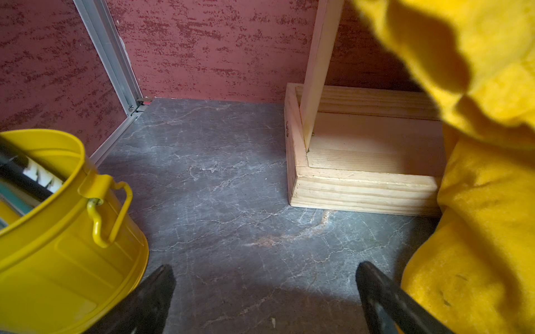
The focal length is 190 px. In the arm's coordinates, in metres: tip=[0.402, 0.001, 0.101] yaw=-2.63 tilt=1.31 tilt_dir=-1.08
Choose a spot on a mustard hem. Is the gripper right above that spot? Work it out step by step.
Mustard hem: at (477, 231)
Spot straight below the gripper: (259, 317)
Offset right in the image ≈ 0.168 m
Offset up in the image ≈ 0.039 m
Image right, in the arm's axes = (cos(yaw), sin(yaw)) = (cos(-2.63), sin(-2.63)) = (-0.872, -0.490)
Image up, in the arm's axes = (-sin(yaw), cos(yaw)) = (0.490, -0.872)
Move = offset right × image right + offset up × image up = 0.168 × (-0.872, -0.490) + 0.039 × (0.490, -0.872) = (-0.127, -0.116) m
New position = tip + move = (0.402, 0.001) + (-0.127, -0.116) = (0.275, -0.115) m
Distance to move = √((-0.127)² + (-0.116)²) = 0.172 m
Lined up (within 0.02 m)? 0.172 ≥ 0.02, so no
